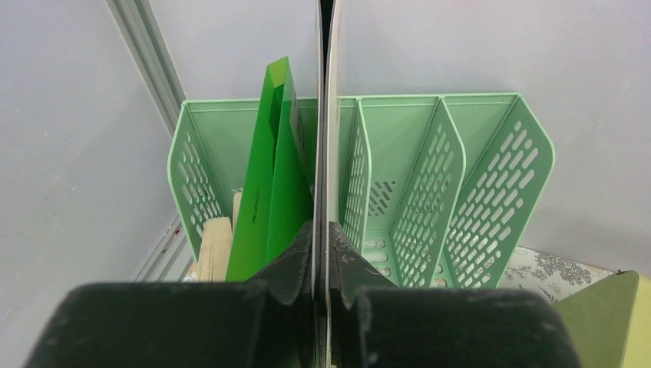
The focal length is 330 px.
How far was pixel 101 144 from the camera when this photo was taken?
39.2cm

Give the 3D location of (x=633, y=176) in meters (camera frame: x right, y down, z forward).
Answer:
(0.344, -0.012, 0.366)

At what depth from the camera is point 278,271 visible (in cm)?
8.8

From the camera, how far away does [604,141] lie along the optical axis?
34.4 cm

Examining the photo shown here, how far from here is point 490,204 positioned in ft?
1.251

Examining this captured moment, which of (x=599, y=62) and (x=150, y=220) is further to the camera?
(x=150, y=220)

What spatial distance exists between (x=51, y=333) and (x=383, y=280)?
0.065 metres

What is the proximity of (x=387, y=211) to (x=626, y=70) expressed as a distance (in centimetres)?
29.6

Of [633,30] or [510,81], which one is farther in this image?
[510,81]

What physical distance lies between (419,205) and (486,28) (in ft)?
0.632

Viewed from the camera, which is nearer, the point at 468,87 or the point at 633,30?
the point at 633,30

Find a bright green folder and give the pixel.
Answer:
(269,176)

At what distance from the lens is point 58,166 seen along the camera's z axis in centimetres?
34.7

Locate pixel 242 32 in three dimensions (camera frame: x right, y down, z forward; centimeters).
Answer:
(-9.4, -17.2, 36.4)

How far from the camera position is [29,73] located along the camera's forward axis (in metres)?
0.297

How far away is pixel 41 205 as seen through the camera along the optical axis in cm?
34.1

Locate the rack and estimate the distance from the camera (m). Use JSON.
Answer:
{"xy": [430, 176], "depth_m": 0.354}

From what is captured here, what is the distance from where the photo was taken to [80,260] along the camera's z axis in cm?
40.5

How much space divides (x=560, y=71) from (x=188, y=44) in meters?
0.402
